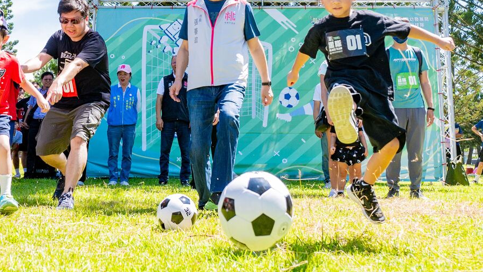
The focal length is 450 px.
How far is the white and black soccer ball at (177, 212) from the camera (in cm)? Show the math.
Edge pixels: (156, 212), (197, 212)
Actual size ~ 27.7 cm
Size in the image = 197 - 156 = 41 px
Depth = focal length * actual size / size in the image = 450 * 27.7 / 41 = 304.0 cm
